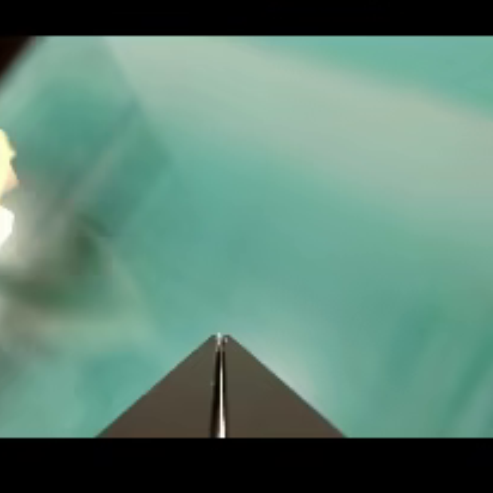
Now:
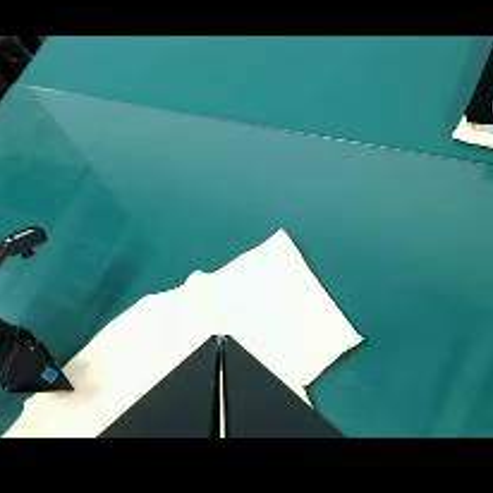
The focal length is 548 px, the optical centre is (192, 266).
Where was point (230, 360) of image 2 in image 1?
on the gripper
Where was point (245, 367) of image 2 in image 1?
on the gripper
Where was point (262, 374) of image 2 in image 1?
on the gripper
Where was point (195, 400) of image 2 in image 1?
on the gripper
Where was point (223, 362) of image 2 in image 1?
on the gripper
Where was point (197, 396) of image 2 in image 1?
on the gripper
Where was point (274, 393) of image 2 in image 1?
on the gripper
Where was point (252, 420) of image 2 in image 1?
on the gripper
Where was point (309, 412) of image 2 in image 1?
on the gripper
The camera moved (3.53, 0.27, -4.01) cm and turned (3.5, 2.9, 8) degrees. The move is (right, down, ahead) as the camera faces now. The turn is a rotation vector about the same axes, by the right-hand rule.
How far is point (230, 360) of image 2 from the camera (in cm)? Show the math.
Match in image 1: it moves with the camera, so can't triangulate
Depth ≈ 14.4 cm
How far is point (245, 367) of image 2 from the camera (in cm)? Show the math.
Match in image 1: it moves with the camera, so can't triangulate
Depth ≈ 13.9 cm
